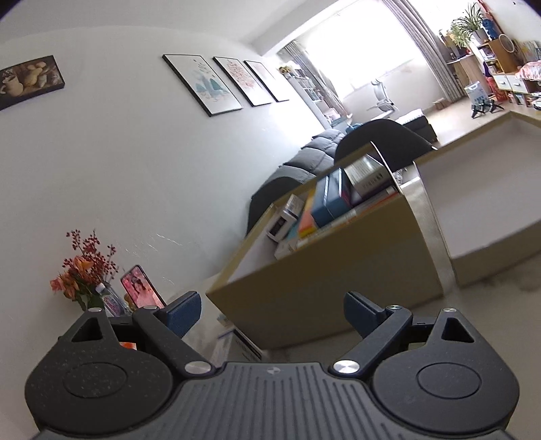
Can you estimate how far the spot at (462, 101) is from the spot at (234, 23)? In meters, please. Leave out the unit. 3.72
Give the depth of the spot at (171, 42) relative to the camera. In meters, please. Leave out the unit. 1.61
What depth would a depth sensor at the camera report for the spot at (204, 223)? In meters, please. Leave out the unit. 1.27
